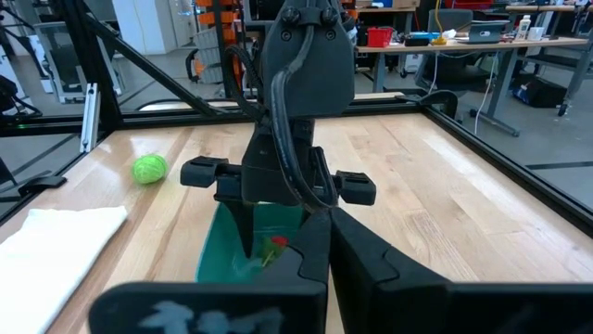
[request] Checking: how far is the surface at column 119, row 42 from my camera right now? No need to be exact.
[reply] Approximately 60 cm.
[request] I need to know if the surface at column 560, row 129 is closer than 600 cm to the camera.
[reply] Yes.
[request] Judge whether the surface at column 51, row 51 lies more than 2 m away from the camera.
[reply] Yes.
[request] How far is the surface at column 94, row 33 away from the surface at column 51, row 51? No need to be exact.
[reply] It comes to 274 cm.
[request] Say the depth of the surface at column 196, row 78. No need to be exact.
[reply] About 358 cm from the camera.
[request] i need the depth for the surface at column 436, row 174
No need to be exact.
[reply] Close to 48 cm.
